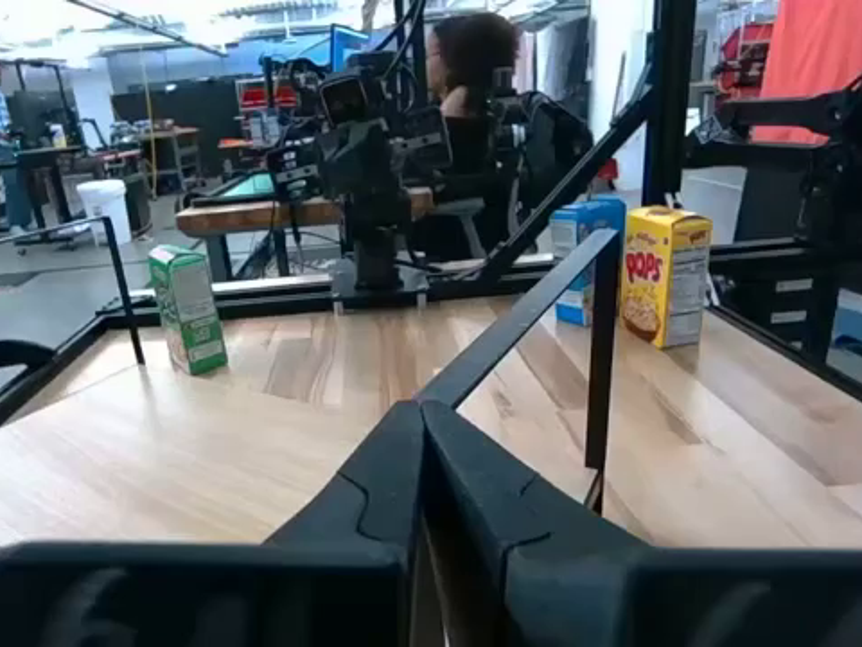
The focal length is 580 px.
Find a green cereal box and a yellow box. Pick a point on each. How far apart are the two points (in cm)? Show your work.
Green cereal box: at (178, 268), depth ≈ 56.8 cm
Yellow box: at (668, 232), depth ≈ 53.0 cm
Difference in the image plane ≈ 46.2 cm
Depth difference = 56.8 - 53.0 = 3.8 cm
Distance = √(difference in the image plane² + depth difference²) = √(46.2² + 3.8²) = 46.4 cm
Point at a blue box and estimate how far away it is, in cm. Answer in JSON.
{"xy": [597, 214], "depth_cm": 61.2}
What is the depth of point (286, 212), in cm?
172.8
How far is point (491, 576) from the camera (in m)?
0.064
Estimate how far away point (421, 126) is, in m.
0.567
